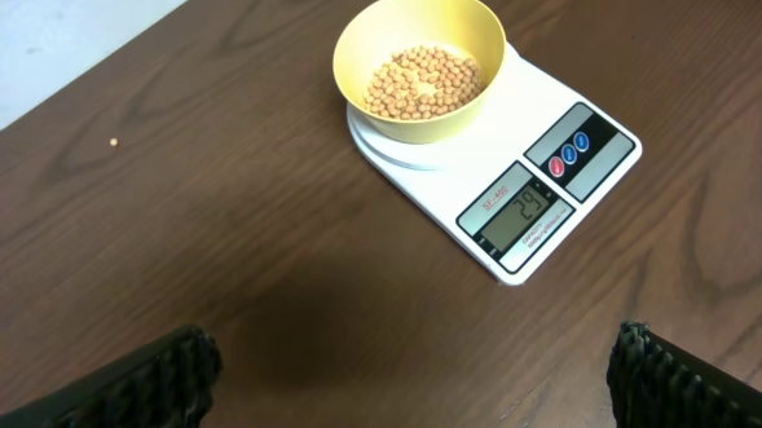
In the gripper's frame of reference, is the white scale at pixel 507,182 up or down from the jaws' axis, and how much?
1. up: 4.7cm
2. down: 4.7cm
2
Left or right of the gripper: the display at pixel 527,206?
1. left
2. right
2
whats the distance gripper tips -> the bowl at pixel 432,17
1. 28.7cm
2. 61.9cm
1
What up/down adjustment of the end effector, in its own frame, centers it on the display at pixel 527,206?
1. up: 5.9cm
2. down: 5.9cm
2
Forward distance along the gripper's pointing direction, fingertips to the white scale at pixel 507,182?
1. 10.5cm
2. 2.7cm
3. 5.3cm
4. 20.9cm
4
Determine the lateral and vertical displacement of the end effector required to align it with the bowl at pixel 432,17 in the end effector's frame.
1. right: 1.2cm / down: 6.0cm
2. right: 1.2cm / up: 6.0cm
2
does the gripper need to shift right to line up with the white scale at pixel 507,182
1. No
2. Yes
2
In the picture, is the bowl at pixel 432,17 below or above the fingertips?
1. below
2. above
2
